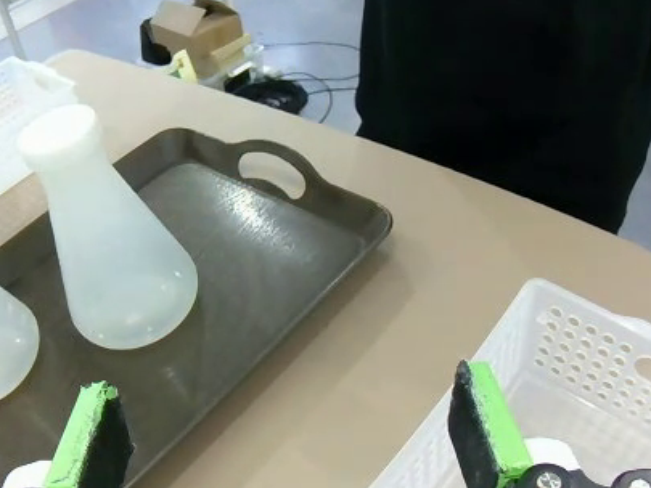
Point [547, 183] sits 56.1 centimetres from the camera.
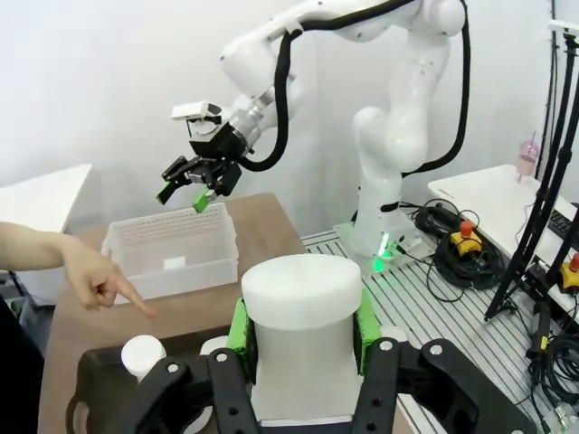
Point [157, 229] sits 74.7 centimetres from the camera.
